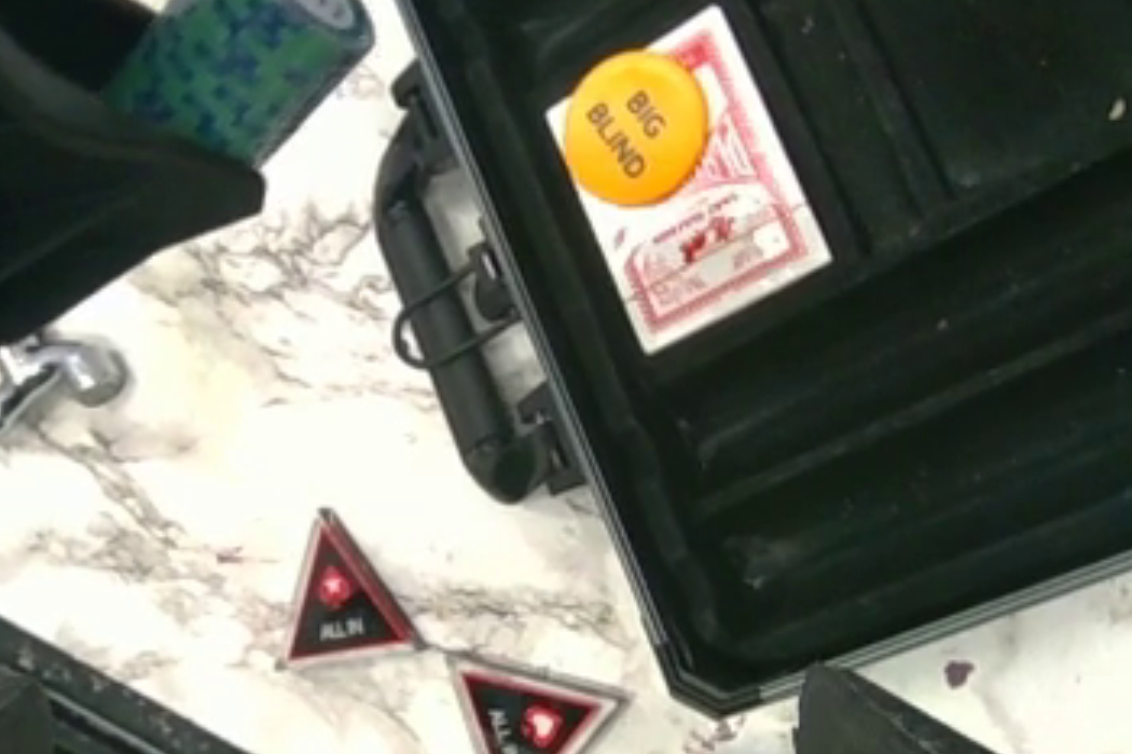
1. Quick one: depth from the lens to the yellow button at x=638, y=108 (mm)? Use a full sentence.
The estimated depth of the yellow button at x=638, y=108 from the camera is 403 millimetres.
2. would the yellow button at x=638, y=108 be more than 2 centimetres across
Yes.
